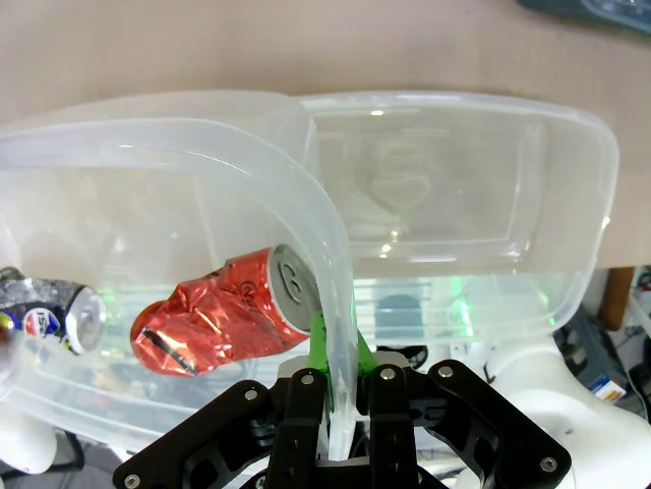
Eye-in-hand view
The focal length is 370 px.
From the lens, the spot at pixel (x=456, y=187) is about 34.3cm away.
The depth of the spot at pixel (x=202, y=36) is 28.5cm.
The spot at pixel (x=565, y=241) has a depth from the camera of 36.0cm.
